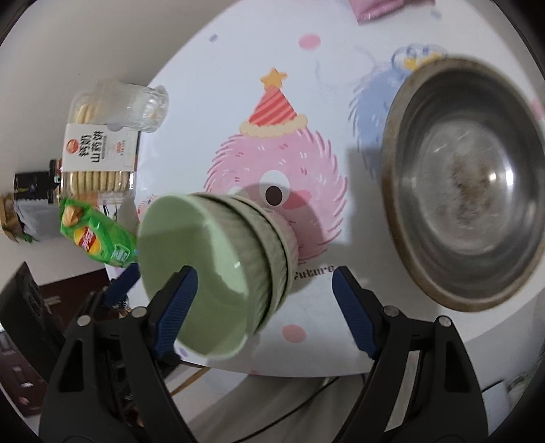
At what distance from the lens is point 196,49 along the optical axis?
0.787 ft

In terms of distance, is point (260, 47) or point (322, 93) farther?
point (260, 47)

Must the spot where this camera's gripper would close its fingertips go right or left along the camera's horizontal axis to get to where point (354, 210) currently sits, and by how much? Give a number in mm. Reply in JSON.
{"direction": "right", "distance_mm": 78}

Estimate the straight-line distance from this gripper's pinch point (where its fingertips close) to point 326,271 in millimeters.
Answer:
85

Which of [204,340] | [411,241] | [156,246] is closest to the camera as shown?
[411,241]

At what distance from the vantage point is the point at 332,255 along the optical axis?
0.607 ft

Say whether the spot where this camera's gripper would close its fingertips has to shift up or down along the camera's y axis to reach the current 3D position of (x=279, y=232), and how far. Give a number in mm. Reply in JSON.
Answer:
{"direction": "up", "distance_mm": 24}

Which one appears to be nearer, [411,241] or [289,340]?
[411,241]

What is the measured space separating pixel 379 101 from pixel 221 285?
0.223 meters

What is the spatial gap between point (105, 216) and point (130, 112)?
17.7 centimetres

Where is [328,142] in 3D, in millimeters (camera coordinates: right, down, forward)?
(58, -64, 175)

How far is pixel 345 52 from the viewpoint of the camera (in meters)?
0.151

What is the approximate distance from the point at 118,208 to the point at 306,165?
1.366 ft

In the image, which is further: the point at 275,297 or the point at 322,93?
the point at 322,93

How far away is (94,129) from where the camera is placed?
0.819 ft

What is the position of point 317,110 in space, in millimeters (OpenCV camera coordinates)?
(50, -97, 175)

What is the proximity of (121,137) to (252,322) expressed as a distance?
1.212ft

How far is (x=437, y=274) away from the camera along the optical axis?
0.104m

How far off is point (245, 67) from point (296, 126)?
0.106 m

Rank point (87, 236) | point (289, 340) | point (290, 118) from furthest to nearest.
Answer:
point (87, 236) → point (289, 340) → point (290, 118)

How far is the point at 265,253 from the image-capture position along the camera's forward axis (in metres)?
0.123

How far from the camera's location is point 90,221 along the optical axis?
0.844 ft

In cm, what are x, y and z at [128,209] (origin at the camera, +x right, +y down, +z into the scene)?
(-27.5, -1.0, 36.1)

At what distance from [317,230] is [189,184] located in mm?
172

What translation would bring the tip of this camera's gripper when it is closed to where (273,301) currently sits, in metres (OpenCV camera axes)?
(0.005, 0.017, -0.008)

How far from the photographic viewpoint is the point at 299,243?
19.9cm

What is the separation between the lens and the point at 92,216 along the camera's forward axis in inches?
10.16
